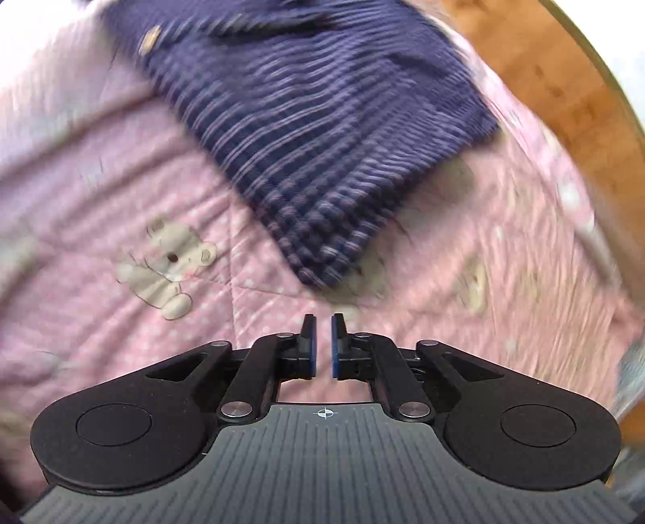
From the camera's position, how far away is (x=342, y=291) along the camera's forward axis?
0.205 metres

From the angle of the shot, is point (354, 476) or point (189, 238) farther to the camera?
point (189, 238)

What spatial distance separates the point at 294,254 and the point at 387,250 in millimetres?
80

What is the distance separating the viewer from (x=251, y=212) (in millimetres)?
189

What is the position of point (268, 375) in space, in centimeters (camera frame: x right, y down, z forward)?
(-1.6, 2.6, 7.5)

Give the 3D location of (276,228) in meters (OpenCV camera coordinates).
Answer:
(-0.033, -0.030, 0.187)

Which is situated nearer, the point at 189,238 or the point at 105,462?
the point at 105,462

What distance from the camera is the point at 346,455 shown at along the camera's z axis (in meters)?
0.049

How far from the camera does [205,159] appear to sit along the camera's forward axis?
18.6 centimetres

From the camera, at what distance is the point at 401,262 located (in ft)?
0.768

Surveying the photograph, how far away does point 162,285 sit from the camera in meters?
0.157

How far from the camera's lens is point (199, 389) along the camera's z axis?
0.216 feet

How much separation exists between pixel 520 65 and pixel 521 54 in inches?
0.83

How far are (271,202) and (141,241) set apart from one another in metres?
0.087

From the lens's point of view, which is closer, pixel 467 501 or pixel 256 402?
pixel 467 501

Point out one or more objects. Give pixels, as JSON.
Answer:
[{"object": "metal snap", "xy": [147, 40]}, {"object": "shirt", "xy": [306, 120]}]

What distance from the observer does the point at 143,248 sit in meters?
0.156

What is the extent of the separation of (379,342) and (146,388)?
71 millimetres
